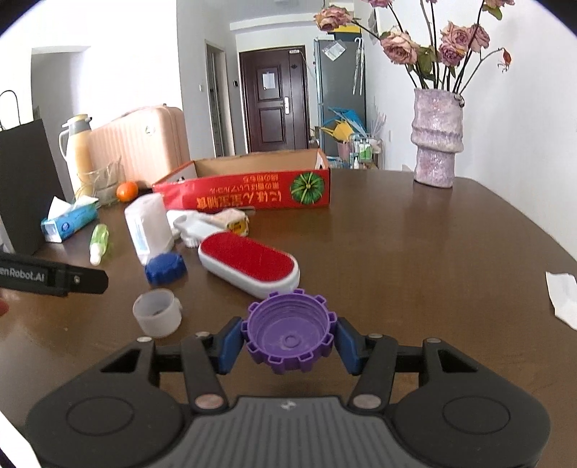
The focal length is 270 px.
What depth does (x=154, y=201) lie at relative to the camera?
324mm

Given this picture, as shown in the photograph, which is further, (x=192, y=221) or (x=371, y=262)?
(x=192, y=221)

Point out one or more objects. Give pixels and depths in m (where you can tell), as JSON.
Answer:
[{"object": "brown table", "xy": [415, 252], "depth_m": 0.326}, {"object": "dark bag", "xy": [25, 184]}, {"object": "purple toothed cap", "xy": [289, 333], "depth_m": 0.142}, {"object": "flower vase", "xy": [437, 139], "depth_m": 0.505}]

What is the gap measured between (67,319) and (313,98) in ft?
16.135

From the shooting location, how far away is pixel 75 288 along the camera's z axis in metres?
0.139

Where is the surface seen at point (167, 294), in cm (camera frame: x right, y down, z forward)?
(-11.9, 3.4, 24.3)

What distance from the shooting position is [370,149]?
1885 millimetres

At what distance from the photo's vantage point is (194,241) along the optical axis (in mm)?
367

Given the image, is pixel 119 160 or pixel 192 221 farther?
pixel 119 160

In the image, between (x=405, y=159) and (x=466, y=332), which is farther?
(x=405, y=159)

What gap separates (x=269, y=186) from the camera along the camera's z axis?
1.466 ft

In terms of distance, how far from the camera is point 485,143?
0.570 m

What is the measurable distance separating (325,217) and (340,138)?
8.024ft

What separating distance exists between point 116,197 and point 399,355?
0.769 metres

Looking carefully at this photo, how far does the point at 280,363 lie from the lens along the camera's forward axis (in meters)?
0.118

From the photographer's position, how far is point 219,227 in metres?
0.362

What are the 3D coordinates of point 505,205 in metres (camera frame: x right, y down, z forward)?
(0.506, -0.128, 0.471)

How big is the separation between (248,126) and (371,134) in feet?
9.523
